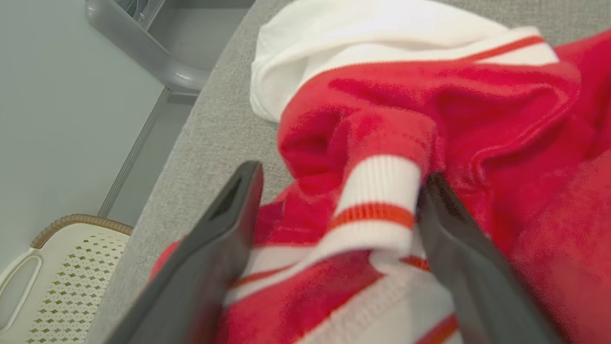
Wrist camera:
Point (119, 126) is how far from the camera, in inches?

I'd say 23.0 inches.

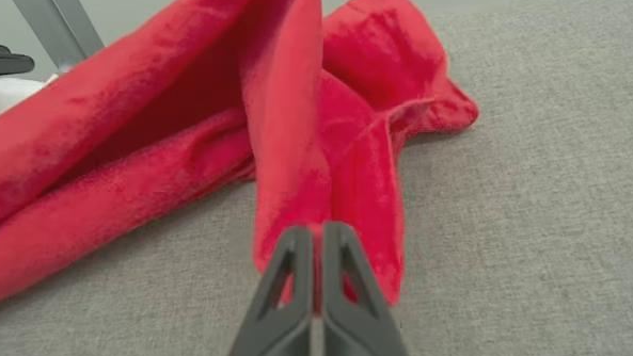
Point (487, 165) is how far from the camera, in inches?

I'd say 8.4 inches.

